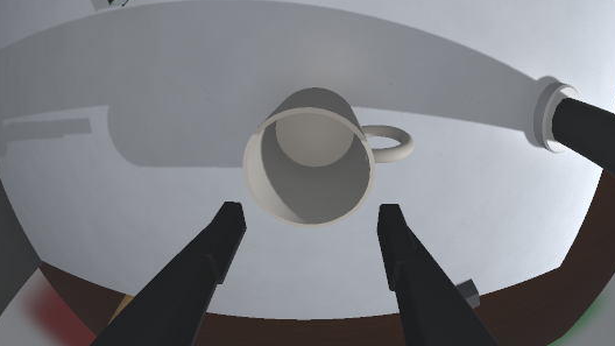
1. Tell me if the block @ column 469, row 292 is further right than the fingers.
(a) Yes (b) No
(a) Yes
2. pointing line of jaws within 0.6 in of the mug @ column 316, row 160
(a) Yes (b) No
(b) No
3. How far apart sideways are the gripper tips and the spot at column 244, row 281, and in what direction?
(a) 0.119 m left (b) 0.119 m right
(a) 0.119 m left
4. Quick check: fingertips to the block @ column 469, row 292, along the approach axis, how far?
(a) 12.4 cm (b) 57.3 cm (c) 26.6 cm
(a) 12.4 cm
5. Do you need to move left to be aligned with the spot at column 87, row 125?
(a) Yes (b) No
(a) Yes
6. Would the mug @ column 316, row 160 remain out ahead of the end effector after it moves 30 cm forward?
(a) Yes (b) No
(b) No
